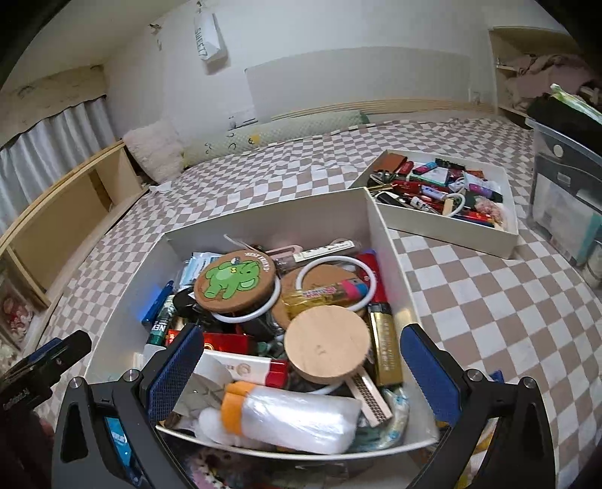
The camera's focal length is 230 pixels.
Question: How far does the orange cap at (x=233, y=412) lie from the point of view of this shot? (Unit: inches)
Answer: 4.8

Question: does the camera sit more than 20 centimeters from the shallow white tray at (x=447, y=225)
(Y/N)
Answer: Y

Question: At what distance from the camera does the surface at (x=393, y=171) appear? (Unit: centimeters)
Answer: 46.2

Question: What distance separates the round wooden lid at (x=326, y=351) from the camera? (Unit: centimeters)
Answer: 16.1

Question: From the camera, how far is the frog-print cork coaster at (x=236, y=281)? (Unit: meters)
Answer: 0.238

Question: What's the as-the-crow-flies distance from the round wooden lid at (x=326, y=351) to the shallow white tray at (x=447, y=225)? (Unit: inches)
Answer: 10.4

